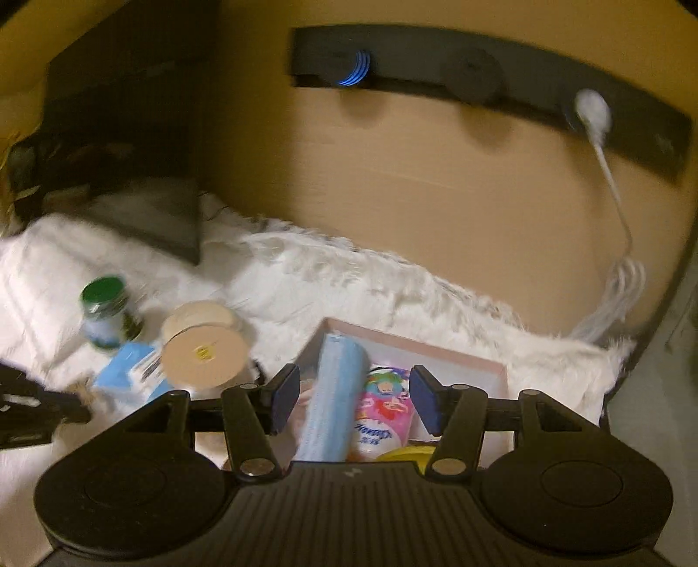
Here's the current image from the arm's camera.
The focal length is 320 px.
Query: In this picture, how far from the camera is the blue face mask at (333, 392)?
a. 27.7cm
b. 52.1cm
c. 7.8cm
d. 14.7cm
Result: a.
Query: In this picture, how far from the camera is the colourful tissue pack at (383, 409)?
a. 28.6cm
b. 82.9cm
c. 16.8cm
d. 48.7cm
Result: a.
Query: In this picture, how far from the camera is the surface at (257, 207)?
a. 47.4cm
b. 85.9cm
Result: a.
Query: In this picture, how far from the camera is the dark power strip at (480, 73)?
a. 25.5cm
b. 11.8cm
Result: a.
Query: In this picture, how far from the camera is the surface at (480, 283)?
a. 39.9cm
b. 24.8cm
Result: a.
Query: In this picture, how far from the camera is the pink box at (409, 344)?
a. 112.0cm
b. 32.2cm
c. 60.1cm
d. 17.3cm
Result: b.
